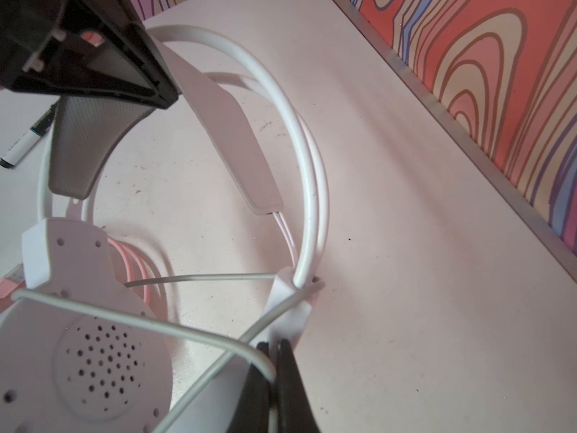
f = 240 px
(1) distance camera the spot at pixel (474, 92)
Round it. Don't use digits.
Solution: thirty-three centimetres
(2) Can you see whether the perforated plastic ear cup @ (92, 360) or the marker @ (22, 144) is farther from the camera?
Solution: the marker
(3) Please report the distance between the lens and the spot at pixel (526, 313). Round it. Don't use digits.
Solution: twenty-seven centimetres
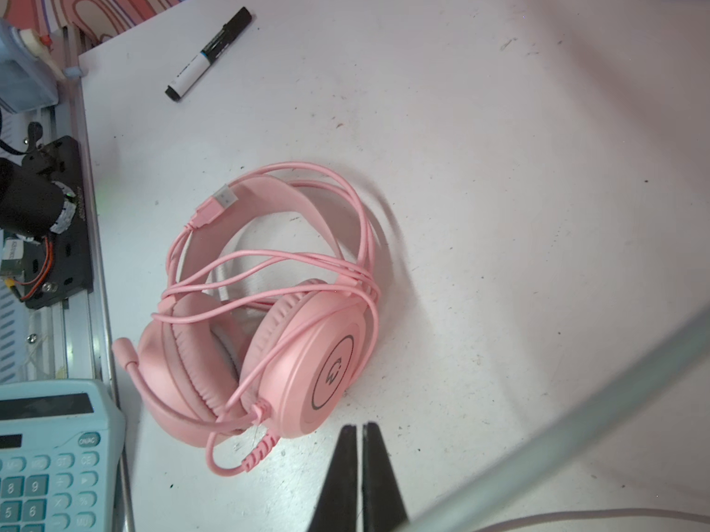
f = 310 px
(4) distance camera the black-and-white marker @ (208, 55)
Round it. Don't use digits.
Solution: thirty-nine centimetres
(5) Can you see whether the spot at pixel (669, 60) or the spot at pixel (312, 495) is farther from the camera?
Solution: the spot at pixel (669, 60)
(6) Please report the distance between the lens and the spot at pixel (21, 143). Round it. Don't use digits.
Solution: forty-two centimetres
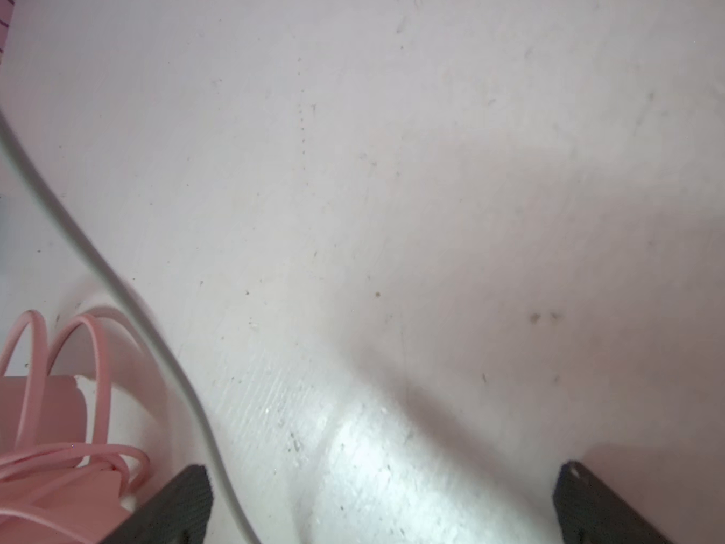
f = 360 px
(7) distance camera the spot at pixel (350, 251)
Round it. Don't use digits.
Solution: fourteen centimetres
(8) Can you see whether the spot at pixel (222, 100) or the spot at pixel (575, 536) is farther from the camera?
Solution: the spot at pixel (222, 100)
(9) Please report the distance between the lens and the spot at pixel (347, 245). Round it. Don't use digits.
Solution: fourteen centimetres
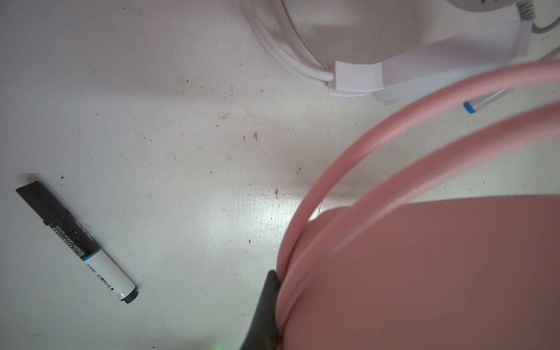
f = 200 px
(10) distance camera the whiteboard marker @ (76, 239)
Round it. Don't use digits.
Solution: nineteen centimetres
(11) Can you see whether the spot at pixel (136, 160) or the spot at pixel (378, 71) is farther from the camera?
Solution: the spot at pixel (136, 160)
(12) Please report the distance between the lens and the spot at pixel (429, 19). Round it. Don't use digits.
Solution: twenty centimetres
